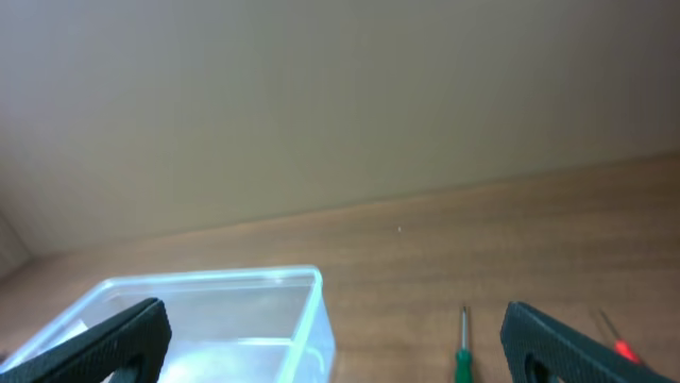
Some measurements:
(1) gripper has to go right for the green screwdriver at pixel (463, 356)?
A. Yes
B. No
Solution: A
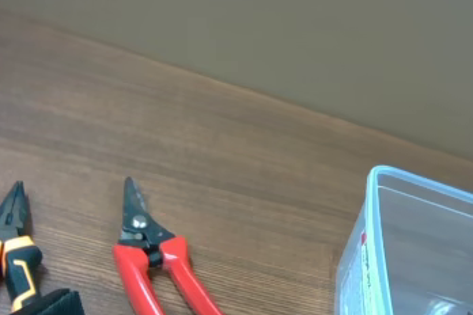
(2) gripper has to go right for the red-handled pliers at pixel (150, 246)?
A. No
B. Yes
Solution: A
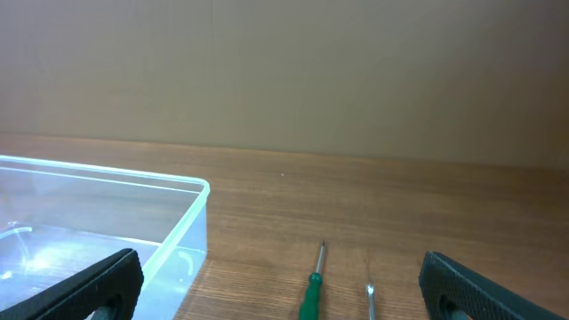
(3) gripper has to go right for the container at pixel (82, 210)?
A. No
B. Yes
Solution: A
